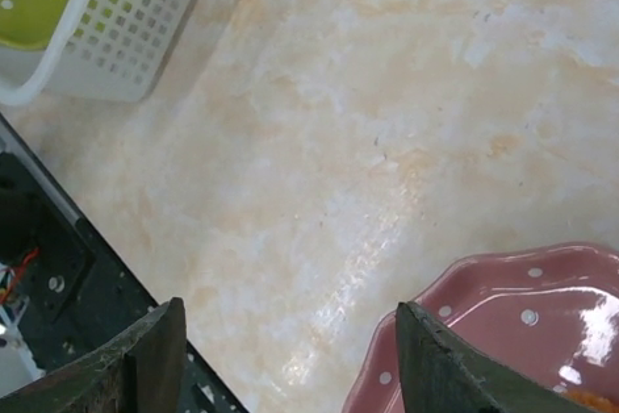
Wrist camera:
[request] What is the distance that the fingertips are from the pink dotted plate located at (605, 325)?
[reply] The pink dotted plate located at (605, 325) sits 160 millimeters from the gripper's fingertips.
